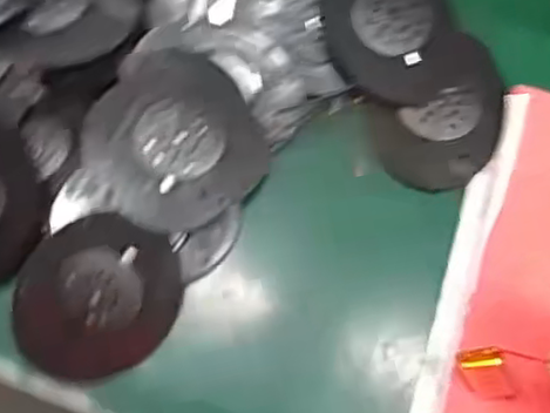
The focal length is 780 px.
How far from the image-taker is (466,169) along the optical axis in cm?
40.3

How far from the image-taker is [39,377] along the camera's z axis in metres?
0.358

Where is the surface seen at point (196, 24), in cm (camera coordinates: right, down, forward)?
(-4.0, -9.2, 39.1)

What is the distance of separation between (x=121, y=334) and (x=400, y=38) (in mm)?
201

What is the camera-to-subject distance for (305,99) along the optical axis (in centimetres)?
39.0

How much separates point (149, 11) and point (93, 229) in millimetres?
117

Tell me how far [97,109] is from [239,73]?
72mm

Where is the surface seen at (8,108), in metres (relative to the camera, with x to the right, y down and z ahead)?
(-0.128, -0.047, 0.366)

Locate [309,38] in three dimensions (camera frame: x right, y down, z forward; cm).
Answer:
(1.7, -8.5, 39.1)

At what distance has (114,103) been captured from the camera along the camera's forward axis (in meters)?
0.370

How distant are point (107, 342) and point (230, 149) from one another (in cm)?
10.8

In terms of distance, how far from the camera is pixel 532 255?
39.2cm

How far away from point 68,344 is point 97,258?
0.042 metres

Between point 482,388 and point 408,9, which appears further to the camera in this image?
point 408,9

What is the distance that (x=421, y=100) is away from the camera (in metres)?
0.402

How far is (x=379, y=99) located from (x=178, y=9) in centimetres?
11.2

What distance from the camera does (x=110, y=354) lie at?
0.360 m

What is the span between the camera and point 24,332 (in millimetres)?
355

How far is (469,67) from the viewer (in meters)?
0.403
